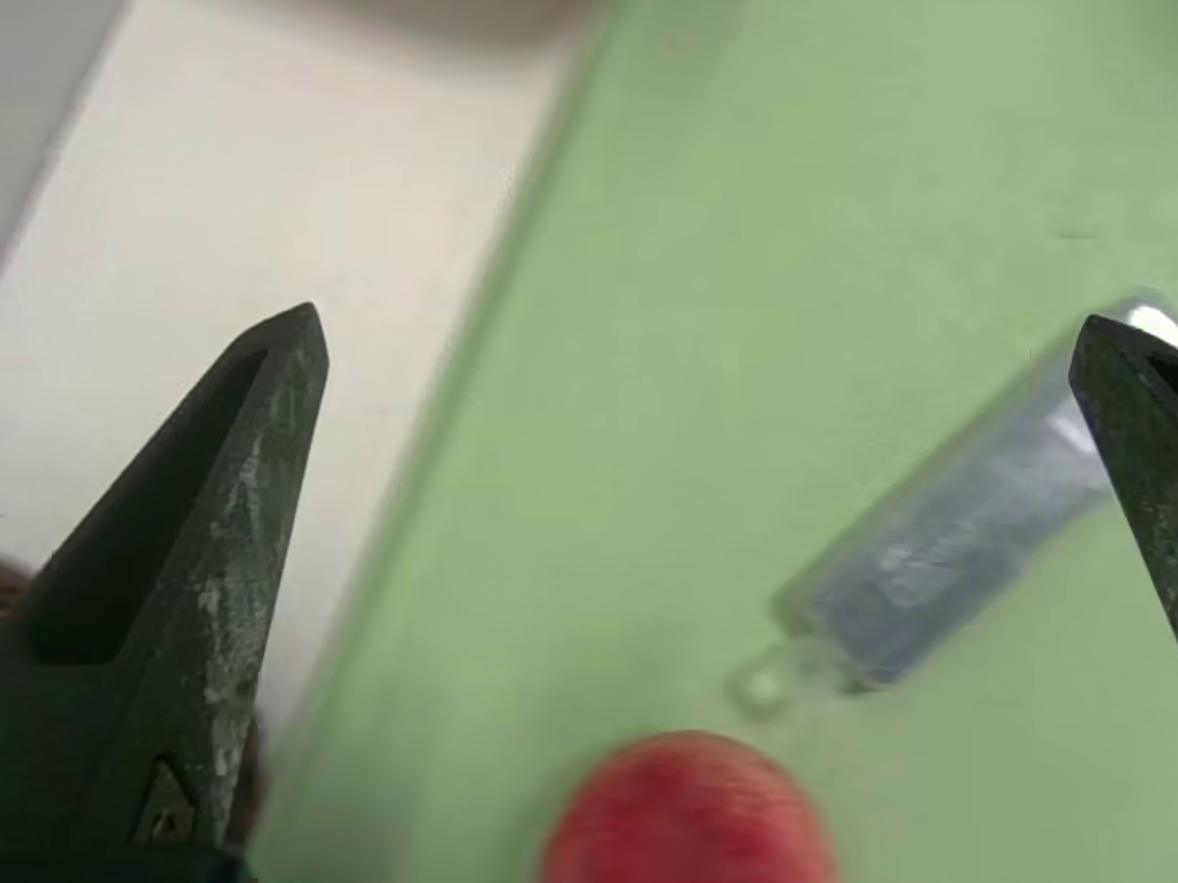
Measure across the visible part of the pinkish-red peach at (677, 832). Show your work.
Physical span ≈ 6.3 cm
Edge pixels: (548, 832), (827, 832)
Span in the image = 827 − 548 = 279 px
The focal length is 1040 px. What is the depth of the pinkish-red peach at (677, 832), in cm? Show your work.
Depth = focal length × physical span ÷ span in the image = 1040 × 6.3 ÷ 279 = 23.5 cm
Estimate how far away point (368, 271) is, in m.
0.33
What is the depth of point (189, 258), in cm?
34.1
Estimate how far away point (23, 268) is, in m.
0.35
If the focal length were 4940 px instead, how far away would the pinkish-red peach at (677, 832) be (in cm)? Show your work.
Depth = focal length × physical span ÷ span in the image = 4940 × 6.3 ÷ 279 = 111.5 cm
